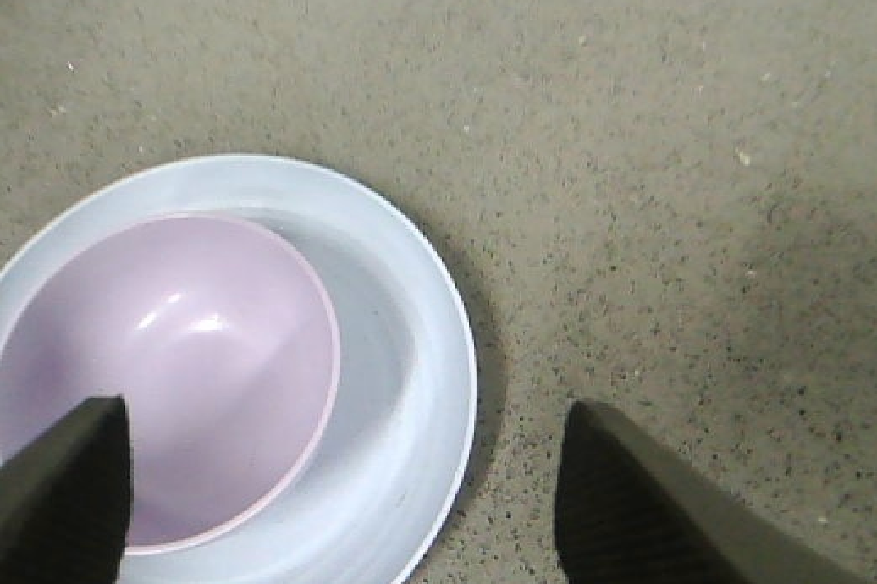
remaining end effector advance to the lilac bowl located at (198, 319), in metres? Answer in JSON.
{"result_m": 0.235}
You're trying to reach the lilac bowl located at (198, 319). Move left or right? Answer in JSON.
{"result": "left"}
